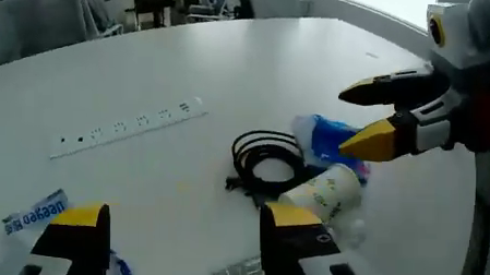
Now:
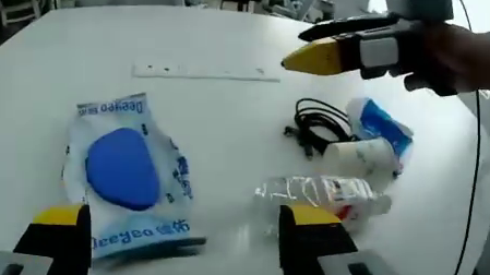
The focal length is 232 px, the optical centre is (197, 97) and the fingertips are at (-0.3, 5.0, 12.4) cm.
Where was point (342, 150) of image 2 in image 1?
[296, 200]
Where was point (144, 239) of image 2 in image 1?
out of view
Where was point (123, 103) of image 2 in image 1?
[43, 208]
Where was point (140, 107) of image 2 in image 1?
[61, 207]
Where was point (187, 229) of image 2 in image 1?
out of view
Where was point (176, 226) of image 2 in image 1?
out of view
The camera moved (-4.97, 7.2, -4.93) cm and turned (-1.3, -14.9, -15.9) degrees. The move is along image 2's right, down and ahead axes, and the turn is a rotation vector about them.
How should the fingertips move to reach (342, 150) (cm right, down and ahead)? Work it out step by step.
Match in image 1: (296, 200)
Lens distortion: too large to triangulate
Depth ≈ 23.0 cm
Right of the camera ≈ 17.1 cm
Down from the camera ≈ 6.2 cm
Offset = (right, down, depth) - fingertips = (17.1, 6.2, 23.0) - (-0.3, 5.0, 12.4) = (17.4, 1.2, 10.6) cm
If I closed now, would that point be between the fingertips? no
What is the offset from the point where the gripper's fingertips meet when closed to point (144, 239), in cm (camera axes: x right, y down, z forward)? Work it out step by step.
Match in image 1: out of view, so can't triangulate
Depth ≈ 16.5 cm
Right of the camera ≈ -4.4 cm
Down from the camera ≈ 11.9 cm
Offset = (right, down, depth) - fingertips = (-4.4, 11.9, 16.5) - (-0.3, 5.0, 12.4) = (-4.1, 6.9, 4.1) cm
If I closed now, would that point be between the fingertips? no
